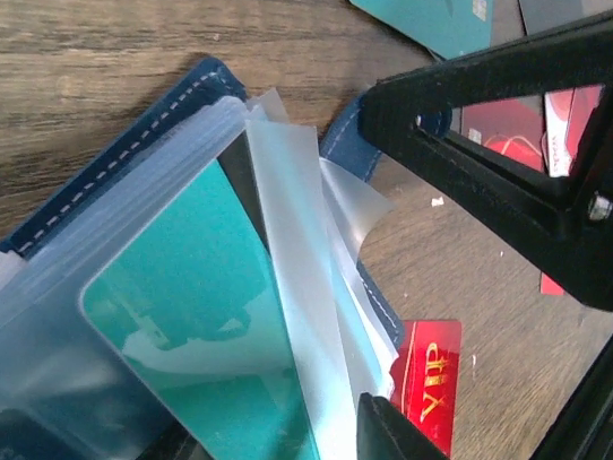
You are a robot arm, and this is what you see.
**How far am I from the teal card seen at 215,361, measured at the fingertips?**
0.028 metres

